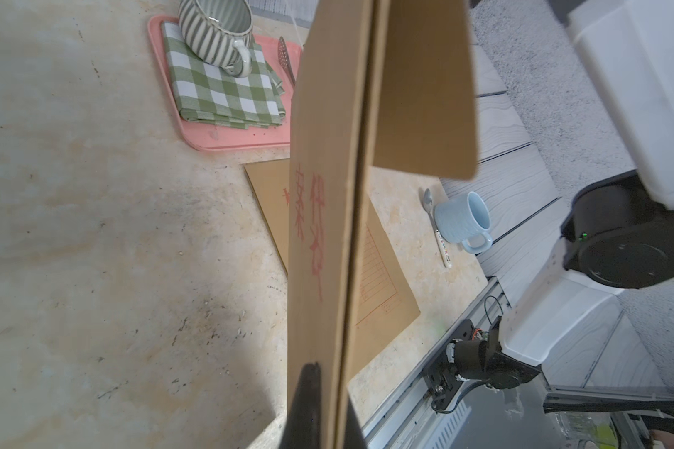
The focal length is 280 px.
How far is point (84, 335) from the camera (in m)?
0.264
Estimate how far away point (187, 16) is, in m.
0.380
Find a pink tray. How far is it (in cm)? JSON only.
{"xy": [204, 136], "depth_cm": 39.9}
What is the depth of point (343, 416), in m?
0.067
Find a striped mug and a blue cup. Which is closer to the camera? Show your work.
Striped mug: at (210, 19), depth ≈ 37.6 cm
Blue cup: at (462, 218), depth ≈ 63.7 cm
Compare the depths: 37.6 < 63.7
Closer to the camera: striped mug
